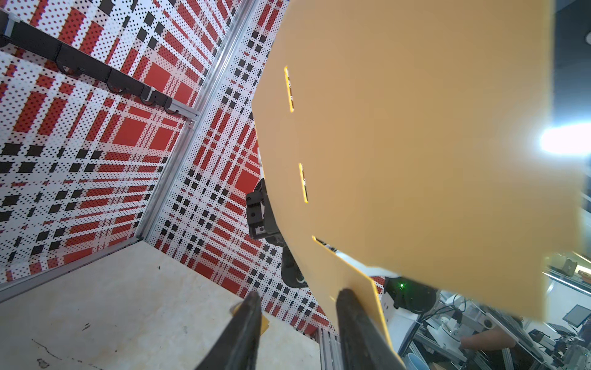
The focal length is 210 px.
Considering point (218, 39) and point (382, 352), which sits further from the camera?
point (218, 39)

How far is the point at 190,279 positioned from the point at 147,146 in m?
0.409

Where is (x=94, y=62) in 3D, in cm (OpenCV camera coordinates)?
(-34.9, -19.0, 35.3)

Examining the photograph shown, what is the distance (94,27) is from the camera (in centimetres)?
36.2

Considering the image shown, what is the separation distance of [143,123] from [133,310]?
1.441 ft

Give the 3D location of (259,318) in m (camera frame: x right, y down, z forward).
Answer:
(-0.017, 0.055, 0.090)

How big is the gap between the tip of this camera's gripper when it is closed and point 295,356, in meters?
0.687

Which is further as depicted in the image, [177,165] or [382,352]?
[177,165]

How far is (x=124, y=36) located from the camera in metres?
0.411

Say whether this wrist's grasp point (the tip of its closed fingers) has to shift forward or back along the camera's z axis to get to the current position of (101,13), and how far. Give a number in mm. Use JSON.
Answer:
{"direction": "forward", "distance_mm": 267}

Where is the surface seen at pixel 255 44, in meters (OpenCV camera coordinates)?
(-0.155, -0.453, 0.730)

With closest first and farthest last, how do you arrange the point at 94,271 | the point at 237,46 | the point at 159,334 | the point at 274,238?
1. the point at 274,238
2. the point at 159,334
3. the point at 94,271
4. the point at 237,46

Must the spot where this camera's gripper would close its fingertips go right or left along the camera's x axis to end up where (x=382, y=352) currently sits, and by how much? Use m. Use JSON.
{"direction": "right", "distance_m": 0.025}

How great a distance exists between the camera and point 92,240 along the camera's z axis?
592 mm

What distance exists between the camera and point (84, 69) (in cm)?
34.4

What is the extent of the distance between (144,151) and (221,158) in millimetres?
226

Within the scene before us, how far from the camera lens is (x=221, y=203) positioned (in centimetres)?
77.3

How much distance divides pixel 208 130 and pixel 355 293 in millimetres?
787

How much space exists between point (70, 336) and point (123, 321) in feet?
0.272

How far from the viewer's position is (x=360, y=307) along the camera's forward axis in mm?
79

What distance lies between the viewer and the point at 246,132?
75.4cm

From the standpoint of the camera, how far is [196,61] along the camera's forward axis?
0.626 metres

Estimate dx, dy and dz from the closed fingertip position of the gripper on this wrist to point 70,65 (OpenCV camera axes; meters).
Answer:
(-0.358, -0.222, 0.232)

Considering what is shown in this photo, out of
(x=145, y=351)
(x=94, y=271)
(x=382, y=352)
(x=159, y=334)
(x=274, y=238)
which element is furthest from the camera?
(x=94, y=271)

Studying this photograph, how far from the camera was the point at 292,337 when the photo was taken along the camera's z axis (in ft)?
2.251

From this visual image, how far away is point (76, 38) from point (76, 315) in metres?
0.499

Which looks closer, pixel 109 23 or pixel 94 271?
pixel 109 23
